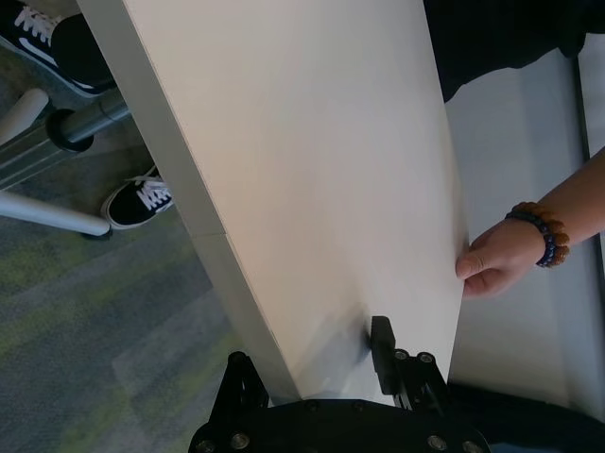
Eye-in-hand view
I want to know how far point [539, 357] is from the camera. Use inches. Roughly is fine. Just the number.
51
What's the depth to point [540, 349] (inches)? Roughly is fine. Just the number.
51
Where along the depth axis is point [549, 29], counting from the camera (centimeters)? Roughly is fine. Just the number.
46
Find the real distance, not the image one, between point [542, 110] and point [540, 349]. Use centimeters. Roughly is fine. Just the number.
82
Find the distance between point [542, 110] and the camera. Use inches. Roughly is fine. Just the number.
41
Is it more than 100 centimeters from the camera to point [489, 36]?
no
